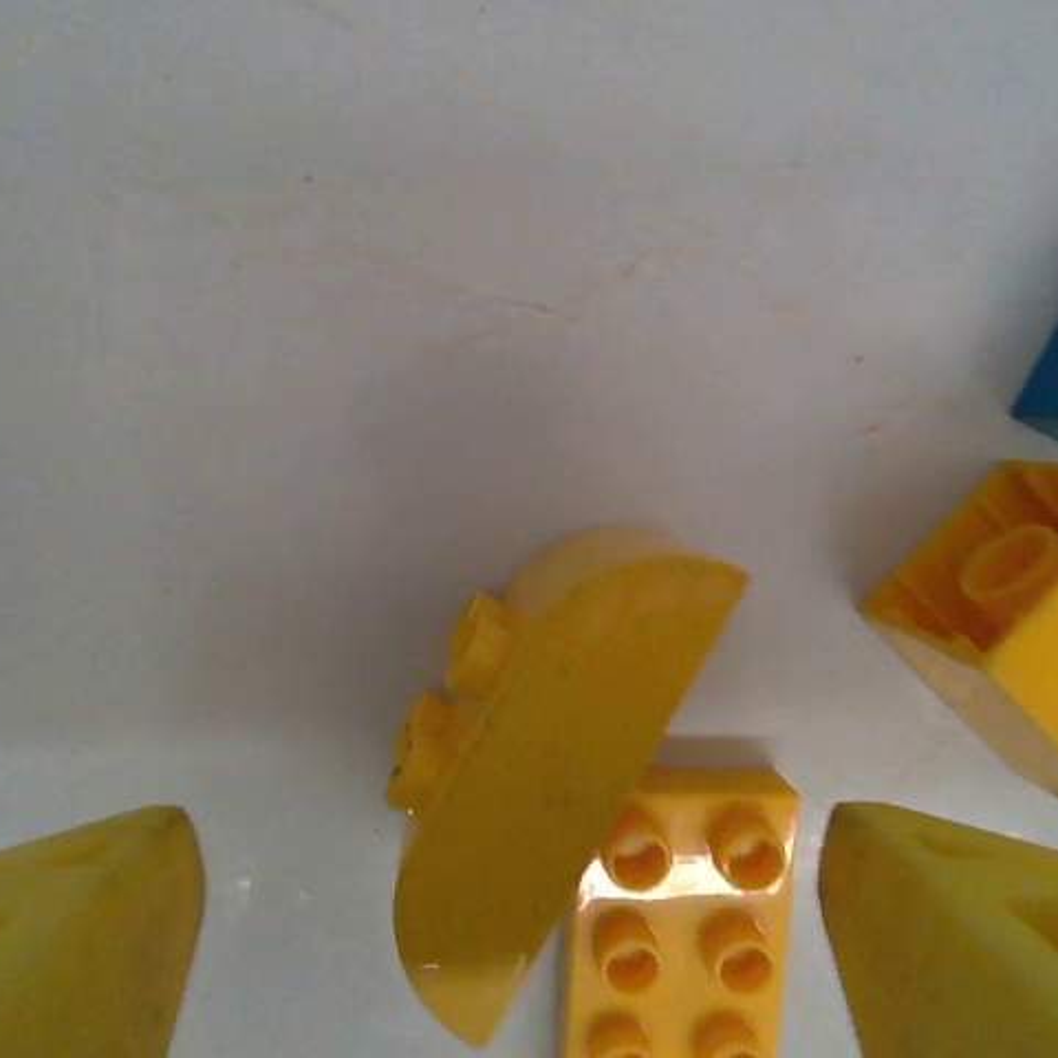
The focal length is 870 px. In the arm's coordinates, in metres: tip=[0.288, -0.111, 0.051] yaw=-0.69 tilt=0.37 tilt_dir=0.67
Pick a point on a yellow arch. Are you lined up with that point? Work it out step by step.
Yellow arch: at (549, 772)
Where the gripper would land: (506, 836)
Gap right in the picture ≈ 0.006 m
Gap up in the picture ≈ 0.007 m
Picture right, in the arm's axes = (cos(yaw), sin(yaw)) = (cos(-0.69), sin(-0.69)) = (0.771, -0.637)
Picture up, in the arm's axes = (-sin(yaw), cos(yaw)) = (0.637, 0.771)
Move = gap right × picture right + gap up × picture up = 0.006 × (0.771, -0.637) + 0.007 × (0.637, 0.771) = (0.009, 0.002) m
Goal = tip + move = (0.288, -0.111) + (0.009, 0.002) = (0.297, -0.109) m
Distance to move = √(0.009² + 0.002²) = 0.009 m
Lined up (within 0.02 m)? 0.009 < 0.02, so yes
